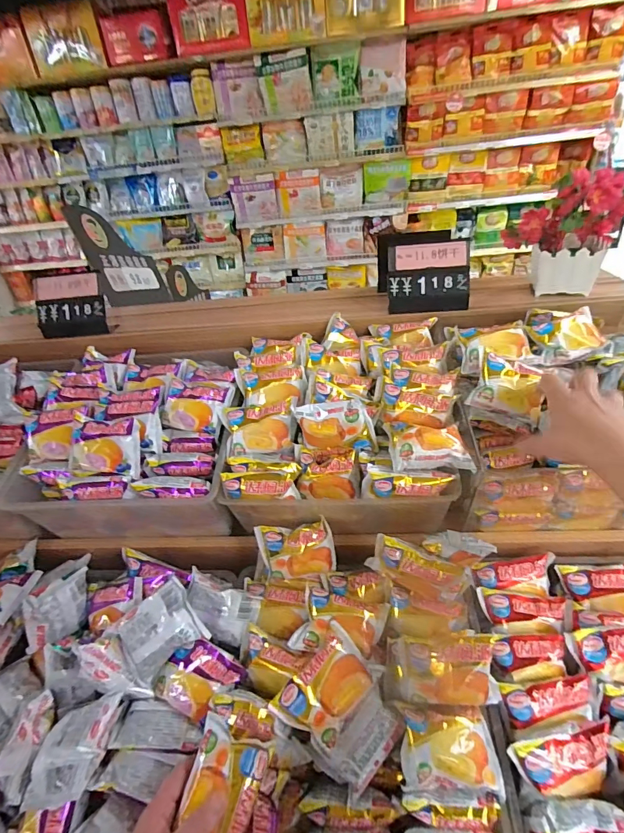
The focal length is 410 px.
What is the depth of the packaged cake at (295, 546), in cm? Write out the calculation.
Edges: (259, 555), (334, 546)
Physical size ≈ 9.6 cm
Size in the image = √((334 − 259)² + (555 − 546)²) = 76 px
Depth = focal length × physical size ÷ size in the image = 410 × 9.6 ÷ 76 = 51.8 cm
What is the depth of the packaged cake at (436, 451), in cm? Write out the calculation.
Edges: (389, 453), (468, 450)
Physical size ≈ 9.2 cm
Size in the image = √((468 − 389)² + (453 − 450)²) = 79 px
Depth = focal length × physical size ÷ size in the image = 410 × 9.2 ÷ 79 = 47.7 cm
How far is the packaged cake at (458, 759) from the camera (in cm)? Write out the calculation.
Edges: (400, 757), (498, 758)
Physical size ≈ 9.6 cm
Size in the image = √((498 − 400)² + (758 − 757)²) = 98 px
Depth = focal length × physical size ÷ size in the image = 410 × 9.6 ÷ 98 = 40.2 cm
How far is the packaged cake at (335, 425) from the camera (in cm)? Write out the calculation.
Edges: (299, 427), (373, 423)
Physical size ≈ 9.2 cm
Size in the image = √((373 − 299)² + (427 − 423)²) = 74 px
Depth = focal length × physical size ÷ size in the image = 410 × 9.2 ÷ 74 = 51.0 cm
